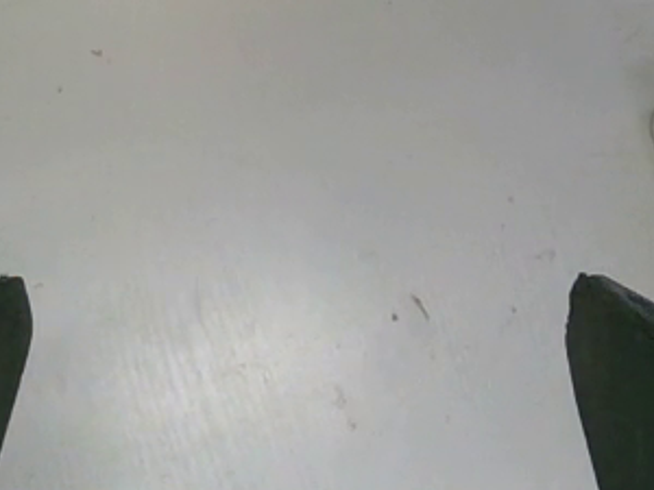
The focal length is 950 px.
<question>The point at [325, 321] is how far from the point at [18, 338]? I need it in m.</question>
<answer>0.351 metres</answer>
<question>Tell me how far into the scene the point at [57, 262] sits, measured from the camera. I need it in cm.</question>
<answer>45.6 centimetres</answer>
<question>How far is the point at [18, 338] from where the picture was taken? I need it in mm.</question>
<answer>151 millimetres</answer>
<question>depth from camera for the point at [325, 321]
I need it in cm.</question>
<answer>49.8 centimetres</answer>
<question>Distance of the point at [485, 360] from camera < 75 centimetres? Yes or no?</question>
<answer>yes</answer>
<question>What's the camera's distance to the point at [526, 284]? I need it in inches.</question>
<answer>21.3 inches</answer>
